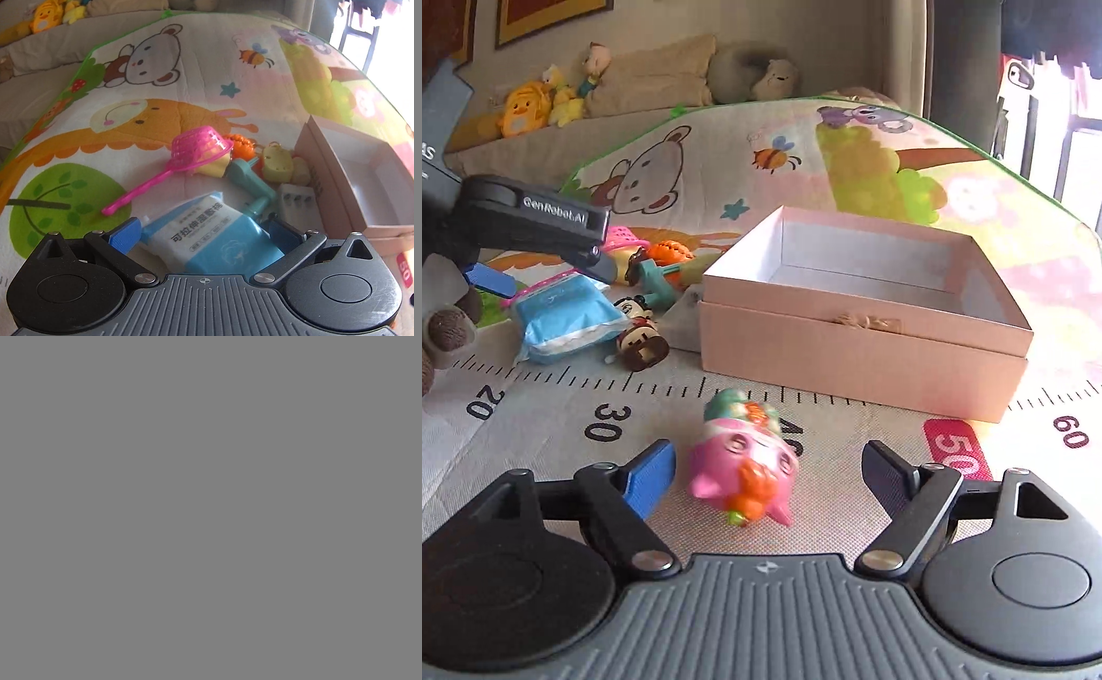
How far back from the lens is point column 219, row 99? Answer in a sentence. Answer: The distance between the lens and point column 219, row 99 is 42.3 cm.
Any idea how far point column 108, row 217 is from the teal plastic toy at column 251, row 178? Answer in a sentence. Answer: Measured in 3D, the distance from point column 108, row 217 to the teal plastic toy at column 251, row 178 is 15.7 cm.
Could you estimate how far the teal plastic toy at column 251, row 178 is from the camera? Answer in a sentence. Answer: The teal plastic toy at column 251, row 178 appears at a camera distance of 21.9 cm.
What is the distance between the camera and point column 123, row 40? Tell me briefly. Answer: The depth of point column 123, row 40 is 51.8 cm.
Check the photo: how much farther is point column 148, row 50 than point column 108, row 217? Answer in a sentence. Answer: The camera's distance to point column 148, row 50 is greater than its distance to point column 108, row 217 by 31.1 cm.
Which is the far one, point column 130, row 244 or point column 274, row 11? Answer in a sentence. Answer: Of point column 130, row 244 and point column 274, row 11, the more distant from the viewpoint is point column 274, row 11.
